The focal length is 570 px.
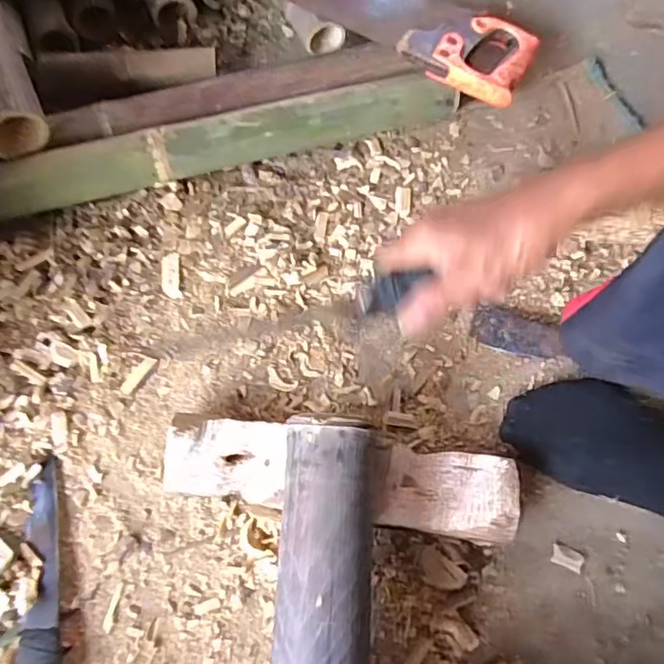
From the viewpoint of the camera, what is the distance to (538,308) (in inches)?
24.43

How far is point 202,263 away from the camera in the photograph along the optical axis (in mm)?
627

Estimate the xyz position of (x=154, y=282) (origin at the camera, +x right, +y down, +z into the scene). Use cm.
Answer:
(-19.7, -5.5, 61.6)

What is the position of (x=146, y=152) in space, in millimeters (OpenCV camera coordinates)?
(-208, -201, 618)

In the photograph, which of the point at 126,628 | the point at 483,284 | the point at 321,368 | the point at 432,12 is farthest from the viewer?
the point at 432,12

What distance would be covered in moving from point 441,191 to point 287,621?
0.486 m

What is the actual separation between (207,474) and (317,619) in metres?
0.164

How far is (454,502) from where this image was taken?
0.499m

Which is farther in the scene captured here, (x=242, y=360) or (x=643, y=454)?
(x=242, y=360)

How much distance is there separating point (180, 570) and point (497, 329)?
1.264ft

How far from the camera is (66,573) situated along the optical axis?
19.45 inches

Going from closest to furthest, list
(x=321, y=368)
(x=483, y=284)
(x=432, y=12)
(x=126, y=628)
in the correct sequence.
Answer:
1. (x=483, y=284)
2. (x=126, y=628)
3. (x=321, y=368)
4. (x=432, y=12)

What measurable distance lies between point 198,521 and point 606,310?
381 millimetres

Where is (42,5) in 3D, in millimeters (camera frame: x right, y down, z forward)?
(-380, -429, 712)

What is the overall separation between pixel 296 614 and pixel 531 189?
327mm

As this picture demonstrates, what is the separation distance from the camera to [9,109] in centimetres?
55.1

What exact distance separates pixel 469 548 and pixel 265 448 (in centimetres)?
20.0

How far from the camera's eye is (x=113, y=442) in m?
0.545

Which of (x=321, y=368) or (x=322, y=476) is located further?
(x=321, y=368)

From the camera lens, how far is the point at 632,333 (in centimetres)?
34.9

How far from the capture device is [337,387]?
0.575 meters

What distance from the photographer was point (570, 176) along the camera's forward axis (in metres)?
0.368

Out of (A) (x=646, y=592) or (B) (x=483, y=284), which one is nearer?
(B) (x=483, y=284)
